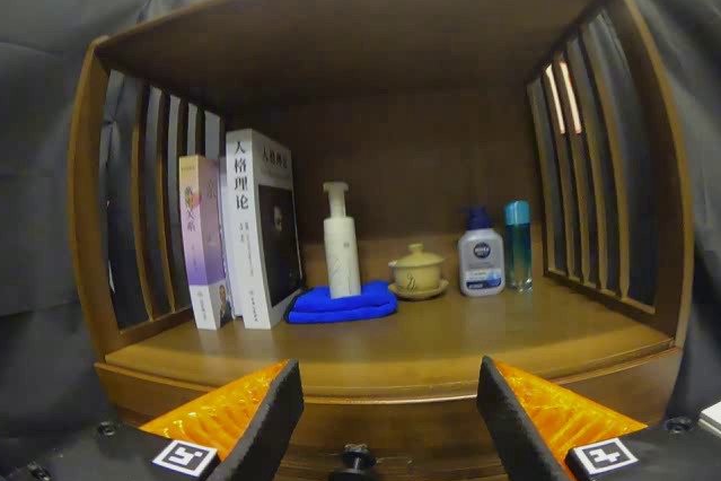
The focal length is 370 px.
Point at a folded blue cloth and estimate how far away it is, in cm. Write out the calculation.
Position in the image: (343, 303)
Edges: (290, 309), (395, 297)
Apparent span = sqrt((395 - 290)^2 + (309 - 297)^2) = 106 px
Physical span ≈ 13.0 cm
Depth = focal length * physical span / apparent span = 370 * 13.0 / 106 = 45.4 cm
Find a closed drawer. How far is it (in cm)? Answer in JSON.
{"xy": [388, 447], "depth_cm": 23.7}
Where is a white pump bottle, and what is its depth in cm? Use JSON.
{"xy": [341, 244], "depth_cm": 49.0}
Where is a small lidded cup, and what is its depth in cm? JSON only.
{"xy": [418, 271], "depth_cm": 48.9}
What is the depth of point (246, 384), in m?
0.123
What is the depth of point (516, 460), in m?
0.087
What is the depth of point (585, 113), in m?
0.379
